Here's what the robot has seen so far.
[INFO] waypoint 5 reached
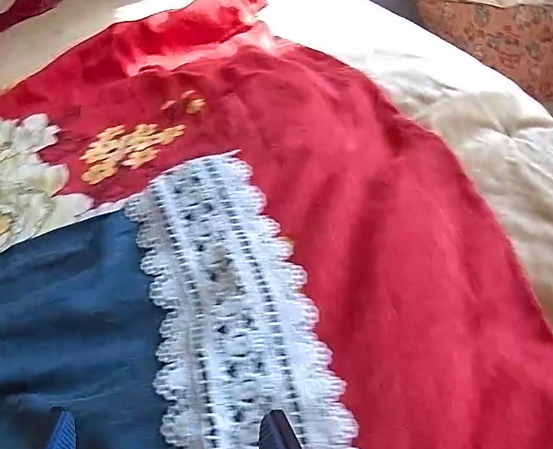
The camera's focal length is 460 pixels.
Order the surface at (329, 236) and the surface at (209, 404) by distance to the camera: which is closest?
The surface at (209, 404)

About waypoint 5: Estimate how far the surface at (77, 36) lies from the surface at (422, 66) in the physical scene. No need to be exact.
758mm

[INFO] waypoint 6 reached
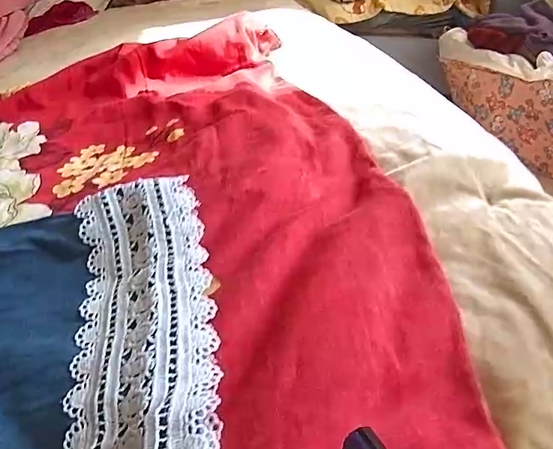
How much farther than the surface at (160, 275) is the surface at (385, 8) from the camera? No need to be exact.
1273mm

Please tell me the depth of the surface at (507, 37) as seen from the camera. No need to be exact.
1226mm

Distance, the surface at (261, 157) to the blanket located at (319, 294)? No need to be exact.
135mm

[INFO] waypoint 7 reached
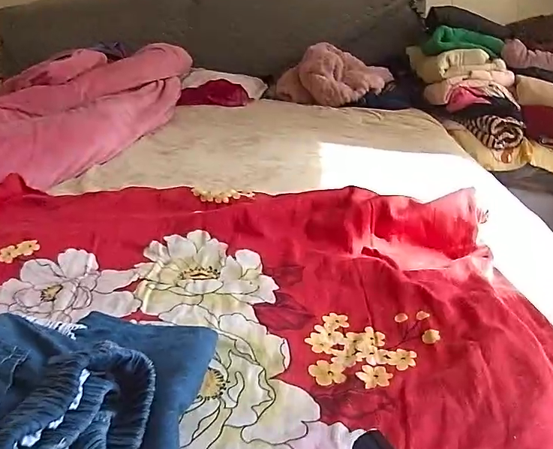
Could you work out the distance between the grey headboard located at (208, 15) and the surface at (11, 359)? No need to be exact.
2024mm

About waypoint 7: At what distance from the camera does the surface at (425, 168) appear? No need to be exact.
939mm

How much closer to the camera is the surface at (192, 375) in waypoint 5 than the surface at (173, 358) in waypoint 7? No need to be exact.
113mm

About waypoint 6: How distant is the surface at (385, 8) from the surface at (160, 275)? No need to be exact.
1573mm

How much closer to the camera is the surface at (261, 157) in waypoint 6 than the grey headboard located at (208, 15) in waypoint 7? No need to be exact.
1653mm

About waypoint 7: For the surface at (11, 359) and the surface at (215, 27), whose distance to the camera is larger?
The surface at (215, 27)

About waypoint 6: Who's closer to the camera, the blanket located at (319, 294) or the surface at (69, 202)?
The blanket located at (319, 294)

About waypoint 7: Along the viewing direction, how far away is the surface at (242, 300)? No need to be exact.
418mm

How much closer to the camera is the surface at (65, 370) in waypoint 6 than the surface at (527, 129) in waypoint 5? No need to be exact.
149mm

